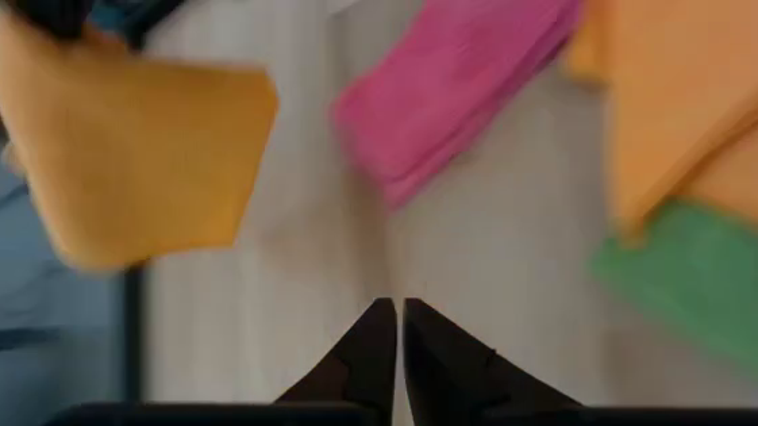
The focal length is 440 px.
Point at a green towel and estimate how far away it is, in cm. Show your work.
Position in the image: (700, 292)
Edge pixels: (686, 335), (747, 222)
Span in pixels = sqrt((747 - 686)^2 + (335 - 222)^2) = 128 px
Real span: about 5.1 cm
Depth = focal length * real span / span in pixels = 440 * 5.1 / 128 = 17.5 cm
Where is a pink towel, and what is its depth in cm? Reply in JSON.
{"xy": [450, 83], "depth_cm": 24.9}
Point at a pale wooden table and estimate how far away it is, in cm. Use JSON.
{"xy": [497, 271], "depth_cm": 24.4}
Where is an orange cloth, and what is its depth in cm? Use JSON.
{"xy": [687, 100], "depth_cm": 18.1}
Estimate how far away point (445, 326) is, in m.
0.09
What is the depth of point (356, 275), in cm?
29.4
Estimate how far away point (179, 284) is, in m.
0.40
